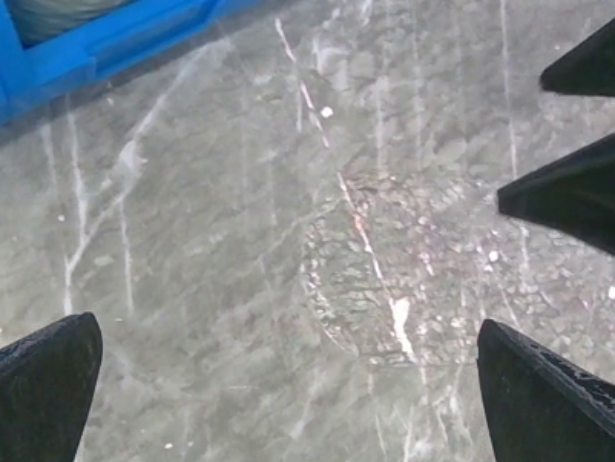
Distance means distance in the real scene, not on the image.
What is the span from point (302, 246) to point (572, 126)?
0.235 meters

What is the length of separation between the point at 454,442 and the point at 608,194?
0.668 ft

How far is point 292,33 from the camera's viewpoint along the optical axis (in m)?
0.401

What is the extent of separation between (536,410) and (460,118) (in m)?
0.354

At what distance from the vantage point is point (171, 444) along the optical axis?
33.1 centimetres

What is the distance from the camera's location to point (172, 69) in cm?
36.7

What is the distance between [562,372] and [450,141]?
34.1cm

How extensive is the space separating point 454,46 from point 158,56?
20.1cm

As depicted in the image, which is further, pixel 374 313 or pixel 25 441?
pixel 374 313

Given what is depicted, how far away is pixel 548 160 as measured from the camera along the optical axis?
465 millimetres

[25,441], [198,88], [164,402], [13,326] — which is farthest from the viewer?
[198,88]

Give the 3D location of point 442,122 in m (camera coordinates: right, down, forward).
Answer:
(0.088, -0.071, 0.434)

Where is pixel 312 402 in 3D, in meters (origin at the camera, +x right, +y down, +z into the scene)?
(0.003, 0.095, 0.364)

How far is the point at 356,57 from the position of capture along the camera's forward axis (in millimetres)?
416

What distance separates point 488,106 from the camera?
17.76 inches

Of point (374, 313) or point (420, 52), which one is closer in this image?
point (374, 313)

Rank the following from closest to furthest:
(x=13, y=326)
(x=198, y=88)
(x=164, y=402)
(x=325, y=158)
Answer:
(x=13, y=326), (x=164, y=402), (x=198, y=88), (x=325, y=158)

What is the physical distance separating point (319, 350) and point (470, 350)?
0.337 ft

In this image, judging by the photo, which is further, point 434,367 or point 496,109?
point 496,109

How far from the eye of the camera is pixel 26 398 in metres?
0.111

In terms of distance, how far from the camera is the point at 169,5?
31.3 centimetres

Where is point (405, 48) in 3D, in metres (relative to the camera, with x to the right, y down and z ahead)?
(0.064, -0.118, 0.432)

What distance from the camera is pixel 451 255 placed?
0.418m
